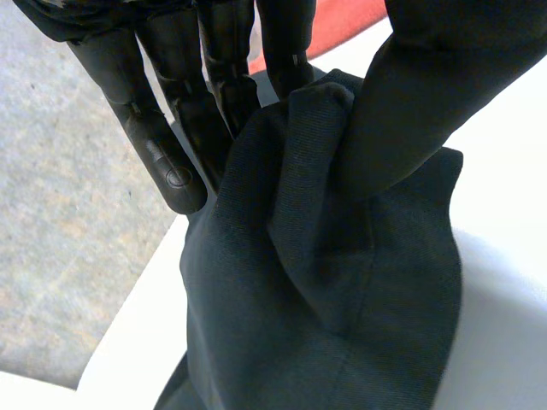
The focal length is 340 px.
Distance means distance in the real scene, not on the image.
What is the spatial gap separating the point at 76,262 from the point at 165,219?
0.173 metres

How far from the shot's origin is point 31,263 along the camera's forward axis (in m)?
0.569

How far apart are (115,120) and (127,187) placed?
125mm

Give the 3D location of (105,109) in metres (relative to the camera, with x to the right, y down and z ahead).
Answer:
(-0.305, -0.177, 0.602)

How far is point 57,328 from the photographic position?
0.599 metres

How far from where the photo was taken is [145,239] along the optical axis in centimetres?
65.7

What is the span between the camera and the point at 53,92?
1.840ft

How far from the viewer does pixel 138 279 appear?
0.641 meters

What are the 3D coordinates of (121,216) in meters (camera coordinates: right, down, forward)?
(-0.288, 0.016, 0.631)

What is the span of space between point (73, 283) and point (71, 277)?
1.2cm

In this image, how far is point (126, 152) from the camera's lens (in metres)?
0.625

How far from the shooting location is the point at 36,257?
1.876ft

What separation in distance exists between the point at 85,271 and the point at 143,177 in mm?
201

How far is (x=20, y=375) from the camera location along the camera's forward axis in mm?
578

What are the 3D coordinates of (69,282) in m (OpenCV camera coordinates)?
(-0.369, 0.135, 0.601)

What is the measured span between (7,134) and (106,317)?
14.17 inches

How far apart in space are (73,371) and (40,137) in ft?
1.407

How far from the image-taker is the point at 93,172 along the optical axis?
0.602m
